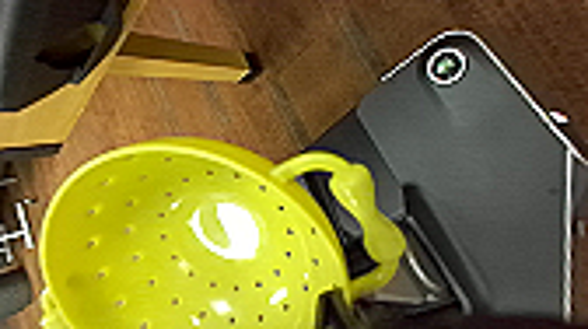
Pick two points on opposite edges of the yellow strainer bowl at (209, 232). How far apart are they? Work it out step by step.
Real size: about 15.6 cm
Edge pixels: (43, 232), (397, 232)
Apparent size = 397 - 43 = 354 px
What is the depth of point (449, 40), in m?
0.491
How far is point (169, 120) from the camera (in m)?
1.476
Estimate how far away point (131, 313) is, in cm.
14.8
